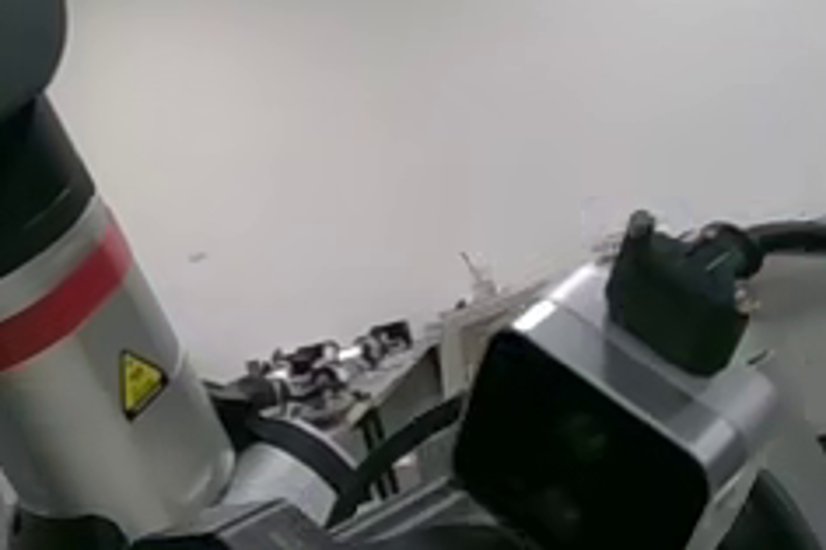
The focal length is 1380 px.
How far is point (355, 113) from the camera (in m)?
5.59
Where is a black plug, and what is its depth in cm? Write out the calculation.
Location: (698, 306)
Opposite edges: (612, 282), (746, 307)
Apparent size = √((746 − 612)² + (307 − 282)²) = 136 px
True size ≈ 2.0 cm
Distance = focal length × true size / apparent size = 1380 × 2.0 / 136 = 20.3 cm
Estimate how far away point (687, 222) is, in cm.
505.0
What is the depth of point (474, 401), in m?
0.23
